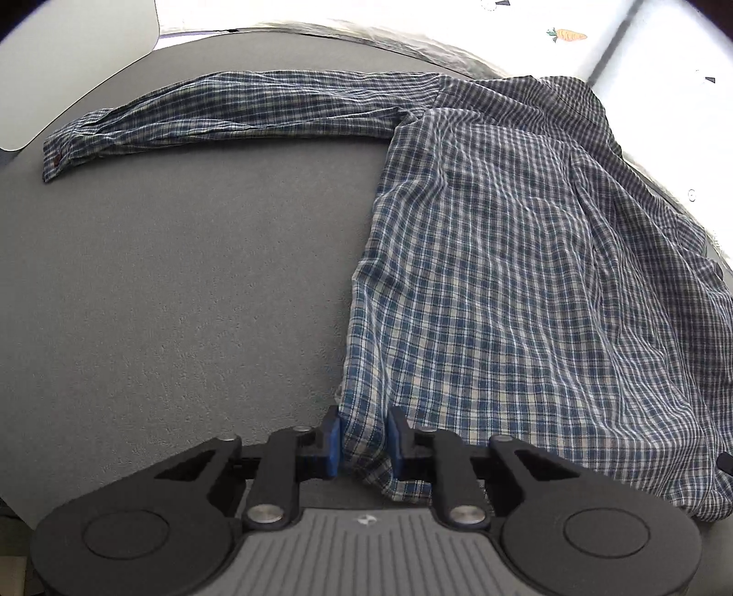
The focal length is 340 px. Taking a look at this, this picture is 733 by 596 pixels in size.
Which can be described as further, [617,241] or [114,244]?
[617,241]

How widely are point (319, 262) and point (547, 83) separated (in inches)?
18.48

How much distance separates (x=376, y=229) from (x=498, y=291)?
96 millimetres

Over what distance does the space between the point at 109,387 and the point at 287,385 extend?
0.107 meters

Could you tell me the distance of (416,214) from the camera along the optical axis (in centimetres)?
24.4

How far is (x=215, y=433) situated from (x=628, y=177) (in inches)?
23.74

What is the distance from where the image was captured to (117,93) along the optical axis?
298mm

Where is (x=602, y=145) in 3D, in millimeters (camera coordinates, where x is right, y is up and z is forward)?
(367, 290, 371)

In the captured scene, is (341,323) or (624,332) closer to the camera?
(341,323)

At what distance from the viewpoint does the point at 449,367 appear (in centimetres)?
18.7

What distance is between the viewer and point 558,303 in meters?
0.236

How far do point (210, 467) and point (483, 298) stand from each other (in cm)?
19.8

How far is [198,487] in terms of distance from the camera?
65 millimetres

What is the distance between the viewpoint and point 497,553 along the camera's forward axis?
1.86 inches

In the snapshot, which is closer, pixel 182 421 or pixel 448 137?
pixel 182 421

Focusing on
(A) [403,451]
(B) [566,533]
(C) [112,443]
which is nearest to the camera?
(B) [566,533]

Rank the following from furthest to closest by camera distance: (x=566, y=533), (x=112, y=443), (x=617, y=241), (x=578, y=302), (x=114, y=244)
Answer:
(x=617, y=241) > (x=578, y=302) > (x=114, y=244) > (x=112, y=443) > (x=566, y=533)

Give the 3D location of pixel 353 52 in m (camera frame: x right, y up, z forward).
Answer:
(-0.018, 0.467, 0.425)

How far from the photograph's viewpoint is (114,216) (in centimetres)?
20.4

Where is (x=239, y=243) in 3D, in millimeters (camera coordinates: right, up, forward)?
(-83, 60, 211)

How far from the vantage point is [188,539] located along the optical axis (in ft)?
0.156

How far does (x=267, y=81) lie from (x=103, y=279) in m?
0.272

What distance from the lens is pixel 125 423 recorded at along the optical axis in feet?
0.485
